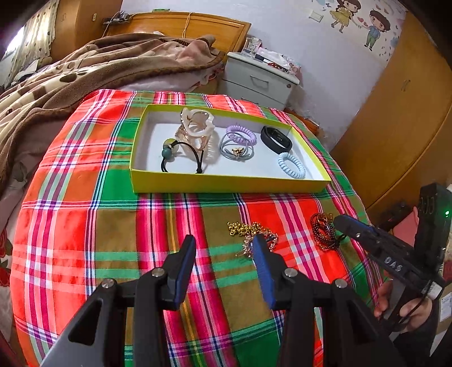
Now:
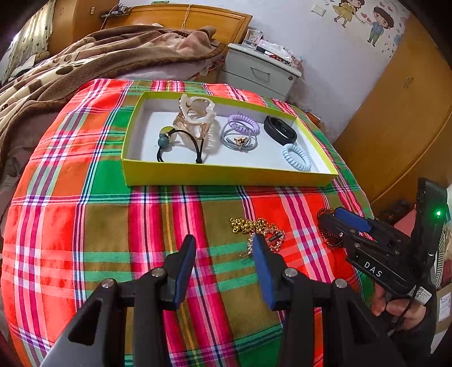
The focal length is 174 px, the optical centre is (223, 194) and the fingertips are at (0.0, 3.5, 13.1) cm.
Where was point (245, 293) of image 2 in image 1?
[240, 289]
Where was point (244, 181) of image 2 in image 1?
[240, 188]
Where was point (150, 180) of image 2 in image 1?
[155, 188]
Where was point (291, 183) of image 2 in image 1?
[286, 190]
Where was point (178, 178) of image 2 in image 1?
[180, 186]
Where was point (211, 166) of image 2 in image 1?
[210, 176]
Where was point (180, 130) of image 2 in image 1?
[181, 142]
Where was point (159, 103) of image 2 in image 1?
[162, 115]
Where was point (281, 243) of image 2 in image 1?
[275, 245]
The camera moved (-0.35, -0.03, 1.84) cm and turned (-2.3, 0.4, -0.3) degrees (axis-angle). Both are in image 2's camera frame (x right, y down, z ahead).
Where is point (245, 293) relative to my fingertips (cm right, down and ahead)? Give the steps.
Match in image 1: (240, 289)
Lens distortion: noticeable, but triangulation still works here
With the camera's turn undone = (240, 289) rotated by (2.3, -0.4, 0.3) degrees = (238, 280)
Disparity in y = 280 - 293 = -13 px
Pixels from centre = 280 - 194 = 86 px
Depth = (focal length × move down - pixels from centre × move ahead) / disparity = (174 × (-0.03) - 86 × 1.84) / (-13) = (-5.22 - 158.24) / (-13) = -163.46 / (-13) = 12.6 cm
Right of the camera ≈ 1.8 cm
Down from the camera ≈ 8.2 cm
From the fingertips = (right, down, depth) - fingertips = (1.8, 8.2, 12.6) - (0.0, 3.5, 13.1) = (1.8, 4.7, -0.5) cm
If I closed now, would that point be between the fingertips? no
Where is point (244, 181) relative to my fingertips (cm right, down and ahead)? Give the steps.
Match in image 1: (240, 188)
Lens distortion: small
With the camera's turn undone = (240, 188) rotated by (2.3, -0.4, 0.3) degrees = (239, 181)
Disparity in x = 239 - 244 = -5 px, too small to triangulate
Estimated depth ≈ 18.2 cm
Right of the camera = (x - centre x) × depth / focal length = (244 - 223) × 18.2 / 174 = 2.2 cm
Down from the camera = (y - centre y) × depth / focal length = (181 - 194) × 18.2 / 174 = -1.4 cm
From the fingertips = (right, down, depth) - fingertips = (2.2, -1.4, 18.2) - (0.0, 3.5, 13.1) = (2.2, -4.9, 5.1) cm
If I closed now, would that point be between the fingertips? no
